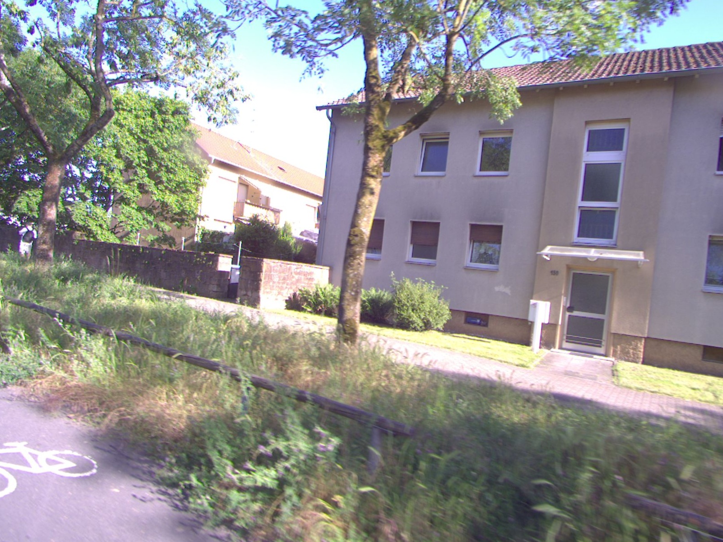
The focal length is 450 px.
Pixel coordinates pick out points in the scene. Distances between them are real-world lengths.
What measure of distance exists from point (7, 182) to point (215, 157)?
10.5 metres

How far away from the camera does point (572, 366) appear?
9.46 meters

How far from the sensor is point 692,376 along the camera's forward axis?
9395mm

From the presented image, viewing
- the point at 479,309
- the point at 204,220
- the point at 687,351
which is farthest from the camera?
the point at 204,220

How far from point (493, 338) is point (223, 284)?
8.52m

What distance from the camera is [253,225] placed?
26774mm

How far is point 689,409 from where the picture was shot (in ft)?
21.1

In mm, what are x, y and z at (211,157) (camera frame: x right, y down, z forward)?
(-9307, -6795, 28741)

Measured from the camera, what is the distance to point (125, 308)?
24.0ft

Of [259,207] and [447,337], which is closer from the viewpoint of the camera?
[447,337]

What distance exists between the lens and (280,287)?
1368 centimetres

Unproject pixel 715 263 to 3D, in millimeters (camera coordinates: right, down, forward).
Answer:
(8800, -184, 10576)

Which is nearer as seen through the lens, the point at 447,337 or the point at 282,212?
the point at 447,337

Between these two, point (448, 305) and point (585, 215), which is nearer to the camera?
point (585, 215)

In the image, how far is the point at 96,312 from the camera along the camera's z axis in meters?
6.28

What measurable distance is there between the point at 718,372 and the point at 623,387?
15.2 feet

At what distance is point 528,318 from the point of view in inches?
490

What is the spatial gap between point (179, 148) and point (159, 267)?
12.7 m

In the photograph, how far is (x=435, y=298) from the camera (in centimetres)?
1237

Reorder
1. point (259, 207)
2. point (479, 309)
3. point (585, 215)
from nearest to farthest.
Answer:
1. point (585, 215)
2. point (479, 309)
3. point (259, 207)

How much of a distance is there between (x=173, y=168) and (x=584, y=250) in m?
21.6

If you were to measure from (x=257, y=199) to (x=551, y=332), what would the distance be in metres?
25.7

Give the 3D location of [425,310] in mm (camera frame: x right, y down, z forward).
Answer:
(1681, 1007, 11551)
